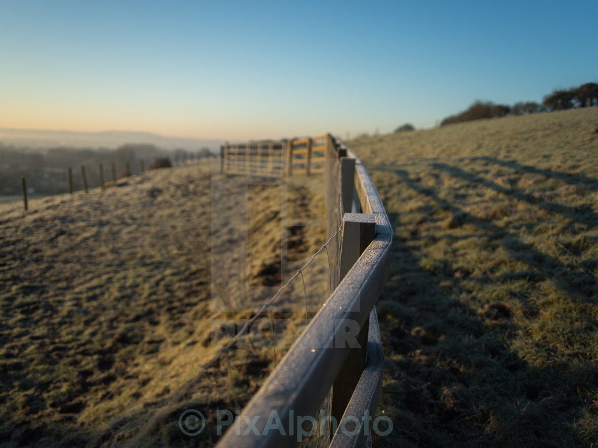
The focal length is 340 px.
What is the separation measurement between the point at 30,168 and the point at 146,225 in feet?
43.8

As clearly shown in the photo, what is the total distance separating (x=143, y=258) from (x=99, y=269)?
3.34 ft

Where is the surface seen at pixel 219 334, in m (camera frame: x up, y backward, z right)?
(-1.59, -4.76, -1.14)

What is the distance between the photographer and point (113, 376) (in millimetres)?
4215

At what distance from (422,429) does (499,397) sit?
2.11 ft

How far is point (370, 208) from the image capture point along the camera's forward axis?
189cm

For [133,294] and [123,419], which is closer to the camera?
[123,419]

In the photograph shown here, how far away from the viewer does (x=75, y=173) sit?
23.0 meters

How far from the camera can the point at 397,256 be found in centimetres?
501

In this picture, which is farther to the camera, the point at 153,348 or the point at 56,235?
the point at 56,235

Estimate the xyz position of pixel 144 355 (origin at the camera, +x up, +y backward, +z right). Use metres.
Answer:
(-1.87, -4.67, -2.20)

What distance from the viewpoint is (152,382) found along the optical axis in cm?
396

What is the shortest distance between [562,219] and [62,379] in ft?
22.3

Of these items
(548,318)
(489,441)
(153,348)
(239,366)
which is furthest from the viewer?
(153,348)

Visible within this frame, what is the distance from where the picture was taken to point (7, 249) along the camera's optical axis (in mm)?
8328

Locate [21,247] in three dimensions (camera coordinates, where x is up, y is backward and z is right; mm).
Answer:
(-636, -8592, -7355)

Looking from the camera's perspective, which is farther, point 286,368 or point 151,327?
point 151,327

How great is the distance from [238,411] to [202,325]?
2.92 m

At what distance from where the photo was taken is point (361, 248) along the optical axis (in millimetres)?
1406

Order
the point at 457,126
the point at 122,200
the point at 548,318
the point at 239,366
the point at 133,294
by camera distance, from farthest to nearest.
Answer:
the point at 457,126, the point at 122,200, the point at 133,294, the point at 239,366, the point at 548,318

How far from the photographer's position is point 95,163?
4259 centimetres

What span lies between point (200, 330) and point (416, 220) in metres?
4.15

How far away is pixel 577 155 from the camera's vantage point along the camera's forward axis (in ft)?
21.8
